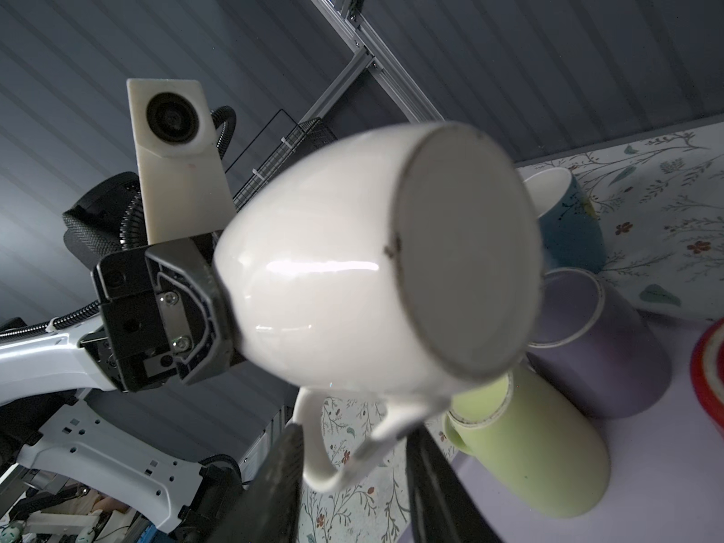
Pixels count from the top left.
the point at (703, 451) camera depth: 20.2 cm
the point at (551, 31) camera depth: 42.3 cm
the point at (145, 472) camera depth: 38.6 cm
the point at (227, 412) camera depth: 72.8 cm
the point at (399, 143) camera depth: 5.8 cm
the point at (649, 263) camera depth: 30.2 cm
